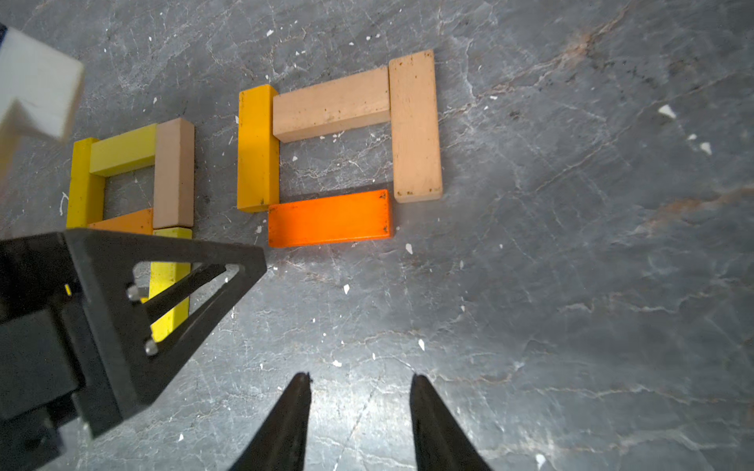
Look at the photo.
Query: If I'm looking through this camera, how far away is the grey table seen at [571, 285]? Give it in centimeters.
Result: 14.7 centimeters.
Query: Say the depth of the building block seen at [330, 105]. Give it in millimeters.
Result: 188 millimeters.
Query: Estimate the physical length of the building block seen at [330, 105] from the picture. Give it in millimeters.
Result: 89 millimeters.
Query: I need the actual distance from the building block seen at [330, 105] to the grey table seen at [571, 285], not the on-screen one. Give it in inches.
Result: 7.2 inches.
